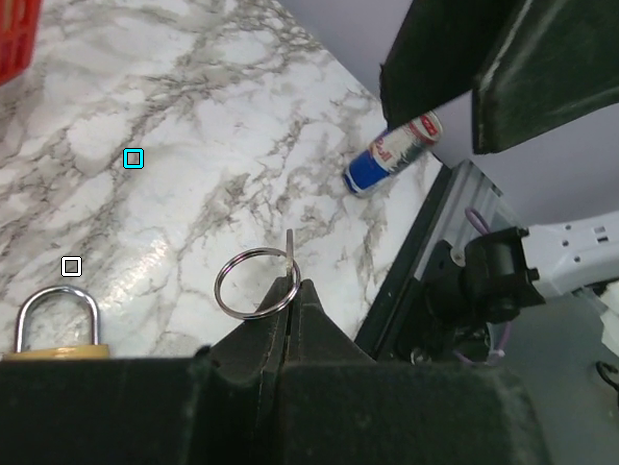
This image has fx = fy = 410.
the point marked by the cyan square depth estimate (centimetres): 40
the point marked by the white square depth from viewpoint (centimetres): 33
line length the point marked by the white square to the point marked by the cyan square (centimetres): 12
